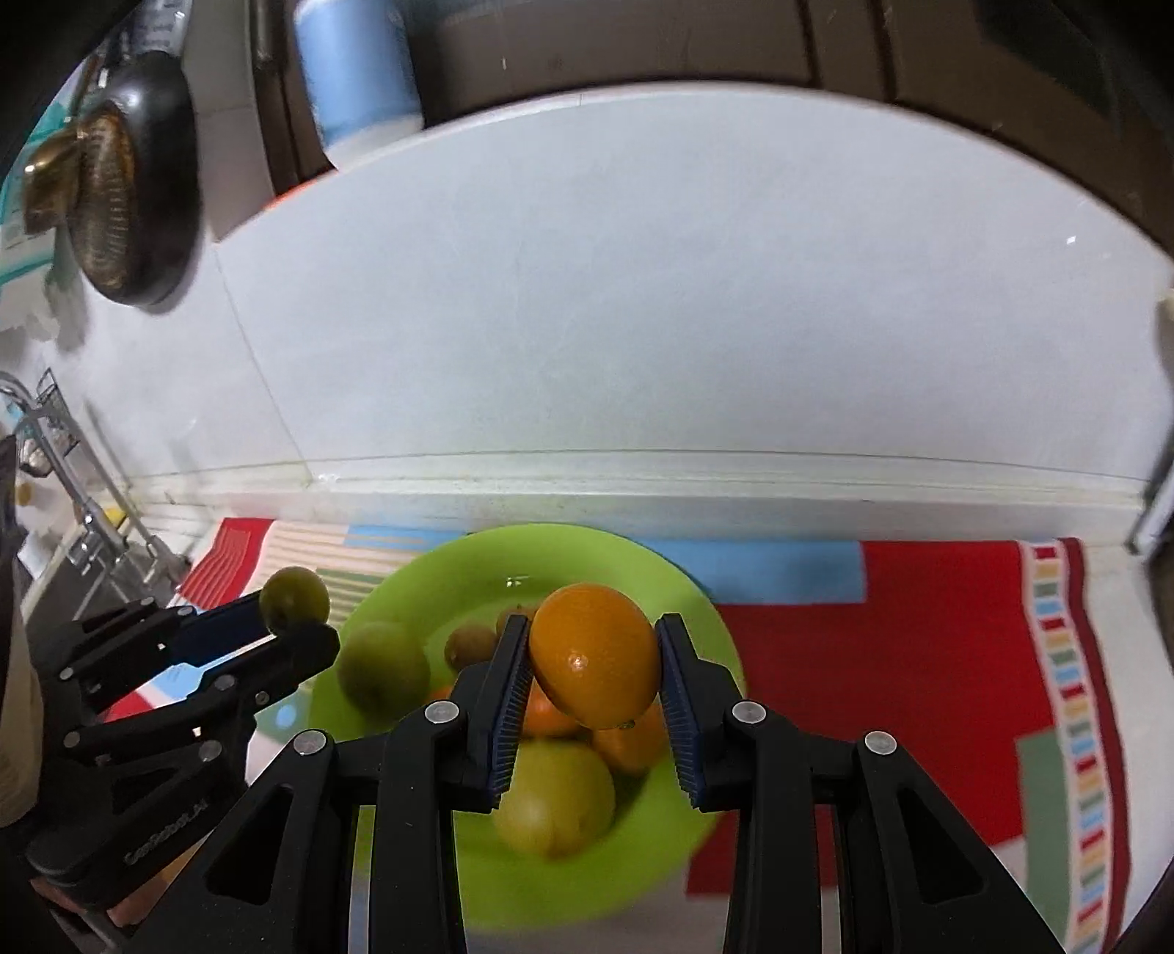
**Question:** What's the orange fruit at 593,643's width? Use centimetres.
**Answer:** ~3.1 centimetres

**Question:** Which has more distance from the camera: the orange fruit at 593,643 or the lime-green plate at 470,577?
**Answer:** the lime-green plate

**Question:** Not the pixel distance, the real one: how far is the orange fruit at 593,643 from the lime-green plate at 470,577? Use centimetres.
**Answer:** ~17.0 centimetres

